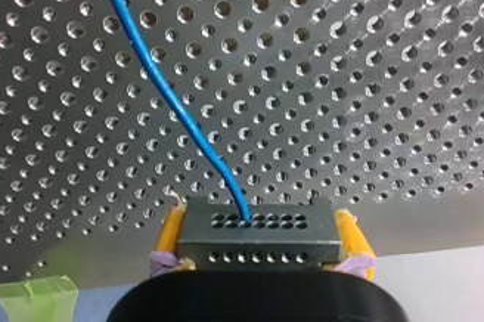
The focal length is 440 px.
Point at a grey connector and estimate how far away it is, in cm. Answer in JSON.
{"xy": [257, 228], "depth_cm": 11.0}
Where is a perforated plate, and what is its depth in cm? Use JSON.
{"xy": [396, 101], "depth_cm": 27.2}
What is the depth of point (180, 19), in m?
0.24
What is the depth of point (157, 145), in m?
0.29
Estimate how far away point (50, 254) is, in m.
0.35
